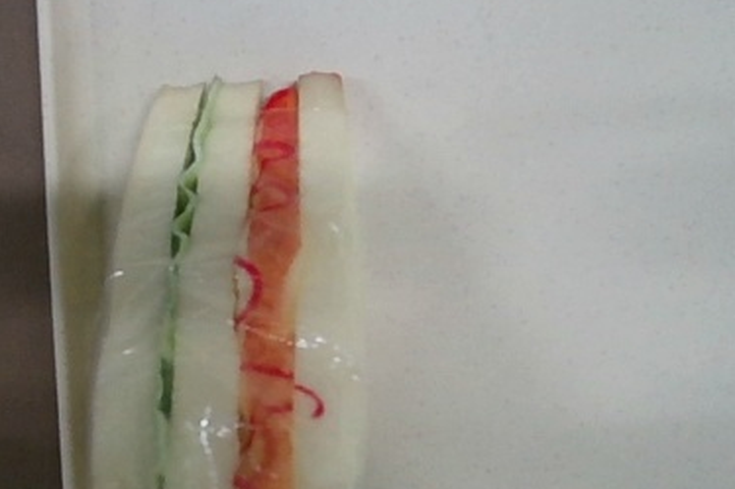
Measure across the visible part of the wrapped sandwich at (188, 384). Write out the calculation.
Physical span ≈ 5.3 cm
Edges: (93, 384), (364, 384)
Span in the image = 364 − 93 = 271 px
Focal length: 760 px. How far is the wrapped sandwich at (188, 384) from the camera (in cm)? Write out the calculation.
Depth = focal length × physical span ÷ span in the image = 760 × 5.3 ÷ 271 = 14.9 cm
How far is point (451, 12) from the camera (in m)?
0.195
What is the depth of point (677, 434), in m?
0.212
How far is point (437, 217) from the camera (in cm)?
20.3
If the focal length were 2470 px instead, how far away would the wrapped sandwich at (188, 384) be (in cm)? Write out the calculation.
Depth = focal length × physical span ÷ span in the image = 2470 × 5.3 ÷ 271 = 48.3 cm
